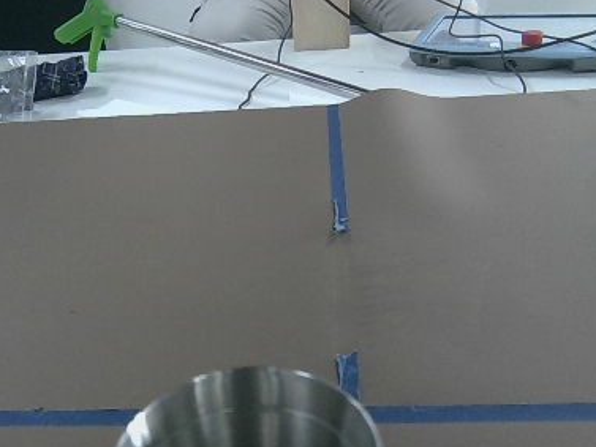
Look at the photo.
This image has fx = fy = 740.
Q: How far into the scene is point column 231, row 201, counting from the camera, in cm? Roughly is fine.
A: 49 cm
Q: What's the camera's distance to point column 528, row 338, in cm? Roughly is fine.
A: 34 cm
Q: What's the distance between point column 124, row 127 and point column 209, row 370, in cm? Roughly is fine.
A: 36 cm
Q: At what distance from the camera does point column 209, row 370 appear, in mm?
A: 335 mm
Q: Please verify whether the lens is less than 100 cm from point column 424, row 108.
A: Yes
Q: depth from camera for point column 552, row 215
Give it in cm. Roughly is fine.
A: 45 cm
